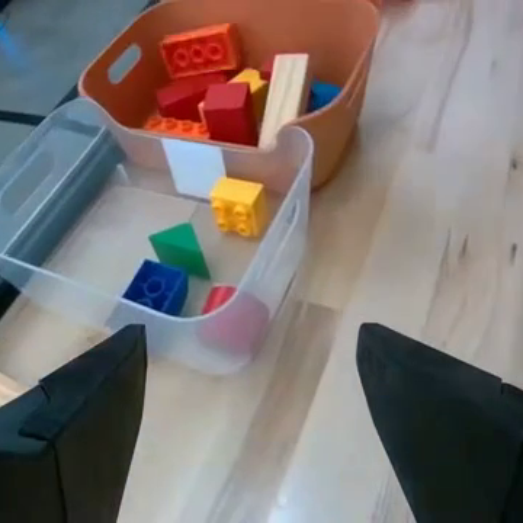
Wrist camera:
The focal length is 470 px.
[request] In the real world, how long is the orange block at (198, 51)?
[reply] 2.6 inches.
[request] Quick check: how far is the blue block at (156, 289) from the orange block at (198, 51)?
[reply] 8.6 inches.
